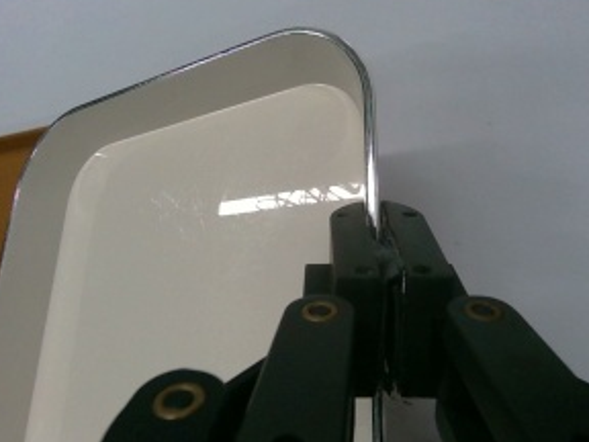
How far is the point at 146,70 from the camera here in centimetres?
26.5

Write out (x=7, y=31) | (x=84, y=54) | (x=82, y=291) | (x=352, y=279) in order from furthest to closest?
1. (x=7, y=31)
2. (x=84, y=54)
3. (x=82, y=291)
4. (x=352, y=279)

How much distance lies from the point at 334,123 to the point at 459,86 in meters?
0.052

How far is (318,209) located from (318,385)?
0.083 m

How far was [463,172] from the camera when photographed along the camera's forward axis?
0.476ft

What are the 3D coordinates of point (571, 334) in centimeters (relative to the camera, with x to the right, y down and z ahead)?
(7.5, 3.1, 11.4)

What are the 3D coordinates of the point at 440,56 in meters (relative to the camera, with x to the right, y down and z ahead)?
(0.056, -0.063, 0.165)

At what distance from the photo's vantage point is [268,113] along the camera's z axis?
16.4 cm

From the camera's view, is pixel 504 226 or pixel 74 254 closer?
pixel 504 226

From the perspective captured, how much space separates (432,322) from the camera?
7.4 centimetres

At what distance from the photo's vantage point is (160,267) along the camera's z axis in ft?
0.558

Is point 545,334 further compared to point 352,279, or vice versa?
point 545,334

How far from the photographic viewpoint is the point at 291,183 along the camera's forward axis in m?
0.145

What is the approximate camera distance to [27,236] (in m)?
0.190

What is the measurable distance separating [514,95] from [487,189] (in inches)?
1.41

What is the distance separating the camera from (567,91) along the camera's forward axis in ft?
0.446

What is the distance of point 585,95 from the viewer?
0.133 m

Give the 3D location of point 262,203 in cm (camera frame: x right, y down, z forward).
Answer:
(-1.0, -0.6, 15.1)

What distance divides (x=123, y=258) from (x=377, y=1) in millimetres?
152

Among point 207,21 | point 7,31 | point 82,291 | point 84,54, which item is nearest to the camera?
point 82,291

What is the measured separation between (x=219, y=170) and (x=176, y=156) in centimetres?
2.4

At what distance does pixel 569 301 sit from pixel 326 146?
8.4 centimetres
